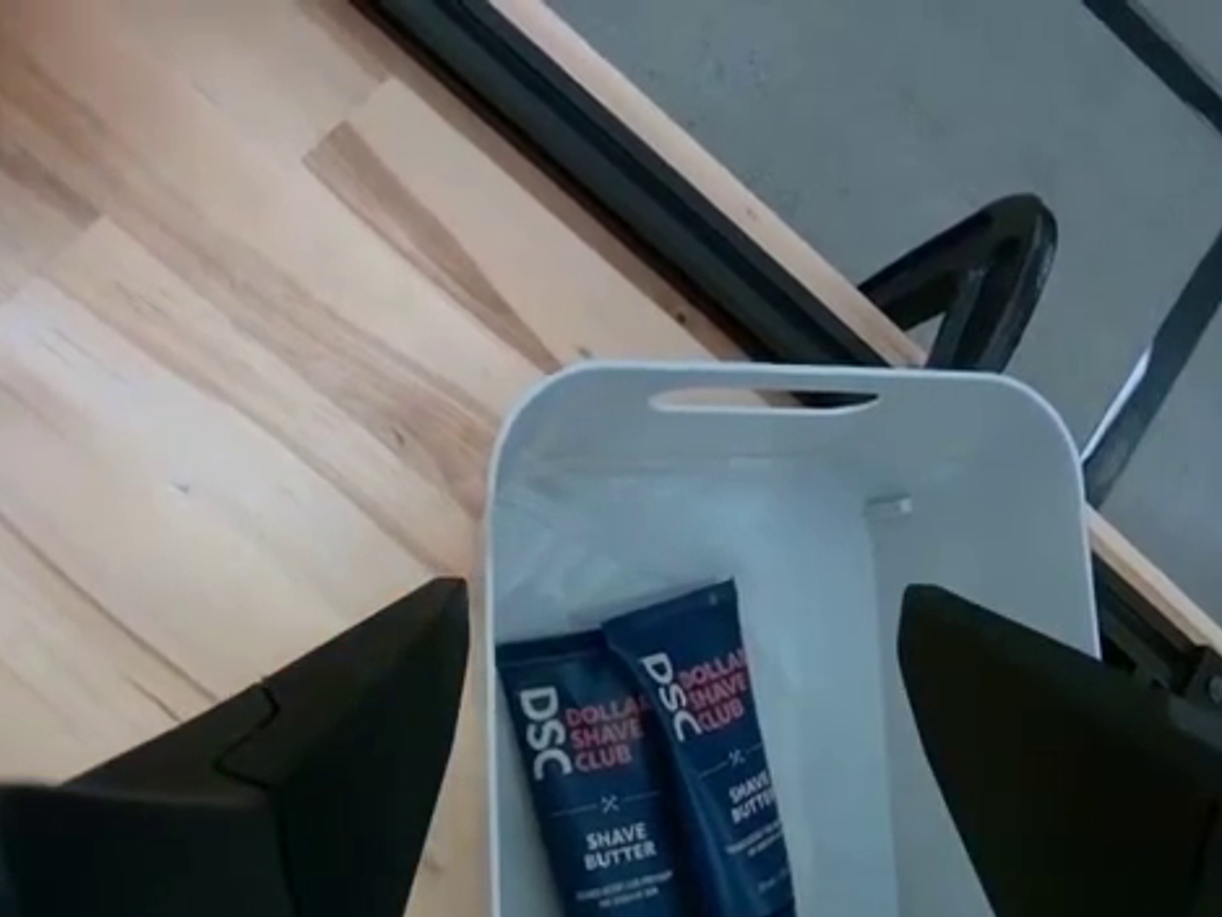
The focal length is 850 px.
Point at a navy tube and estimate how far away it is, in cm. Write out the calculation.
Pixel: (571, 699)
Edge pixels: (536, 805), (662, 772)
Size in the image = sqrt((662 - 536)**2 + (805 - 772)**2) = 130 px
Physical size ~ 3.5 cm
Distance = focal length * physical size / size in the image = 850 * 3.5 / 130 = 22.9 cm
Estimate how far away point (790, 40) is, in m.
1.300
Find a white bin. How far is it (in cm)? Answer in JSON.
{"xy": [660, 496], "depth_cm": 25.4}
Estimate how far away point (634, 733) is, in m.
0.234
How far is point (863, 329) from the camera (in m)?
0.267
